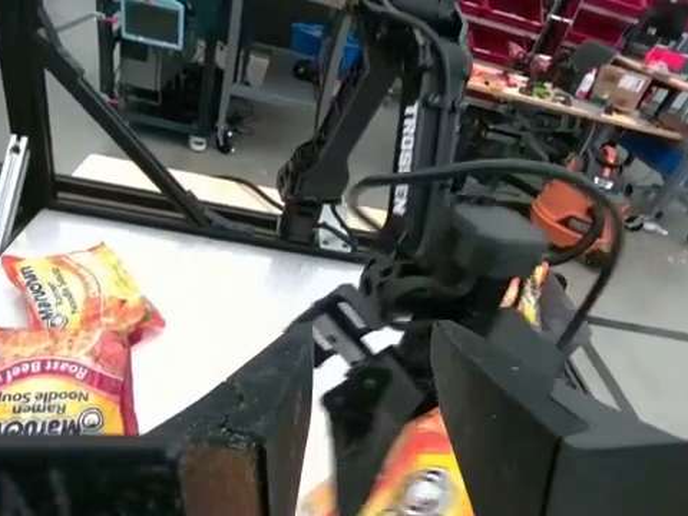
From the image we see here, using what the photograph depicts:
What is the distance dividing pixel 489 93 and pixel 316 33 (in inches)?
51.74

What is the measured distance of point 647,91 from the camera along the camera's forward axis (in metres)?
3.29

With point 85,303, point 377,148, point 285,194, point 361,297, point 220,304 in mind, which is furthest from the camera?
point 377,148

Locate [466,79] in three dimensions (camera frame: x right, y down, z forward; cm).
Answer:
(9.7, -14.2, 37.4)

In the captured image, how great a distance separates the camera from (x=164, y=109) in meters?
2.72

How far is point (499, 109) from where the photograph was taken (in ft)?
9.72

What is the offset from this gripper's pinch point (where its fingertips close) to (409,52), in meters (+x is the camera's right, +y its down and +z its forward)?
(0.045, -0.184, 0.264)

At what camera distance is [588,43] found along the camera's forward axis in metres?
3.37

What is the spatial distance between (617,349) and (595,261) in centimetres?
72.2

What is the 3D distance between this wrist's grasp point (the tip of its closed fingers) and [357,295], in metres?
0.15

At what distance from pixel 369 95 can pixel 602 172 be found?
2514 mm

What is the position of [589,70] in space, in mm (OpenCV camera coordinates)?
(1661, -1268, 3201)

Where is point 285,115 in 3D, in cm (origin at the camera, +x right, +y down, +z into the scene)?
(-43.5, -105.5, 342.8)

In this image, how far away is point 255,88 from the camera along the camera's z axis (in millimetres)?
2744

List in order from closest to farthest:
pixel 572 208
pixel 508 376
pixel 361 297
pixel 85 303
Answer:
pixel 508 376 < pixel 361 297 < pixel 85 303 < pixel 572 208

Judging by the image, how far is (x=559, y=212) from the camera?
2.65 metres

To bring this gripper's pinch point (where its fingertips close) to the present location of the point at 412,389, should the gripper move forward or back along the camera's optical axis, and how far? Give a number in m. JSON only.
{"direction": "forward", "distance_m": 0.136}

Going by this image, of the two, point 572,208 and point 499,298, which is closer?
point 499,298

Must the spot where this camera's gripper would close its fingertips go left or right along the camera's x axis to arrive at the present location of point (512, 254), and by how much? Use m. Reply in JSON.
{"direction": "right", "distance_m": 0.090}

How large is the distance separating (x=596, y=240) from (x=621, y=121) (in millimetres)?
982

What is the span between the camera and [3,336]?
37.6 centimetres

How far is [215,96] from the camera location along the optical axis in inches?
107.97

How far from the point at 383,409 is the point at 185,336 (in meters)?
0.33

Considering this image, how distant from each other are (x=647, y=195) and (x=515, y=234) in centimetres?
380.4

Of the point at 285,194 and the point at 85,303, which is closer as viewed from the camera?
the point at 85,303

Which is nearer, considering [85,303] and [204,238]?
[85,303]

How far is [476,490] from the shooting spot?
0.08 meters
